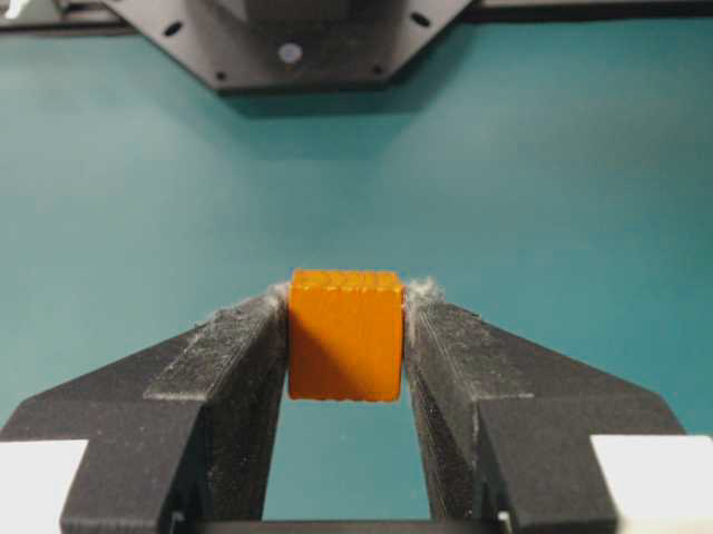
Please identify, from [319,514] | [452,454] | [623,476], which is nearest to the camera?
[623,476]

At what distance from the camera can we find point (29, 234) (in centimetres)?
33.3

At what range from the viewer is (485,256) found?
34.1 cm

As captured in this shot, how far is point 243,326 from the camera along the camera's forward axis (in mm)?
126

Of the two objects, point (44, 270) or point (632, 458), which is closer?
point (632, 458)

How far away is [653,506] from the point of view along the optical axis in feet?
0.25

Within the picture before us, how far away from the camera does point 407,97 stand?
0.38 metres

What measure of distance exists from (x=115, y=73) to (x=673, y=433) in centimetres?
35.7

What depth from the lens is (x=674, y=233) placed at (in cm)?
35.3

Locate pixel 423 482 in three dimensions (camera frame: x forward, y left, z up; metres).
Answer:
(0.297, -0.029, -0.084)

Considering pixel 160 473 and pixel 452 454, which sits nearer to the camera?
pixel 160 473

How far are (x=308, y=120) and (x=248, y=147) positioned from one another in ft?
0.11

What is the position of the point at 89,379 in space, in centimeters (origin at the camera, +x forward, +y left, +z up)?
(9.7, 3.5, -1.4)

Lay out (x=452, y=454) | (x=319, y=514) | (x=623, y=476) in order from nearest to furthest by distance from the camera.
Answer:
1. (x=623, y=476)
2. (x=452, y=454)
3. (x=319, y=514)

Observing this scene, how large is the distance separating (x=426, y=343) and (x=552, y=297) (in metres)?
0.22

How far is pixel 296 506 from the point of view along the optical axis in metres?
0.29

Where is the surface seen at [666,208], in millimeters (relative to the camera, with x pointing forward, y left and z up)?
(359, -156, 34)

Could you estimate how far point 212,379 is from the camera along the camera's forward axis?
10.1 cm

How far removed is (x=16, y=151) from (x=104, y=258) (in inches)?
2.99

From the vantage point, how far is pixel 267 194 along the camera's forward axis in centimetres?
34.9

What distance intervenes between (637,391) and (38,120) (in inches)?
13.48

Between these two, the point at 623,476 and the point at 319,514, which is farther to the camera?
the point at 319,514

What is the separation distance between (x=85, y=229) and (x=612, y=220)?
0.825 ft
